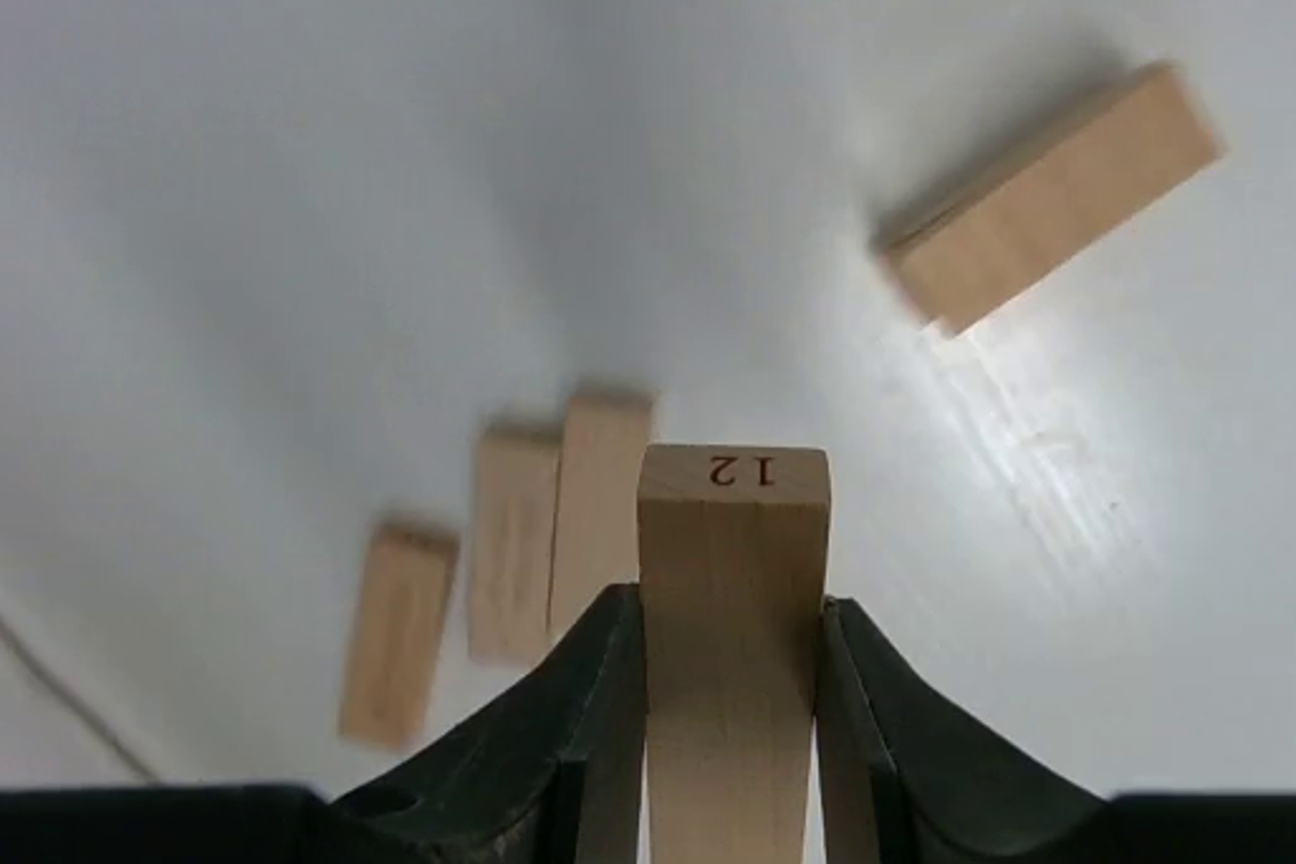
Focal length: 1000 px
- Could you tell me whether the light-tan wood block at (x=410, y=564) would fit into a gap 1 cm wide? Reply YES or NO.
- NO.
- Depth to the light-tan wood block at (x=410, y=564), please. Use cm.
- 30.2 cm.
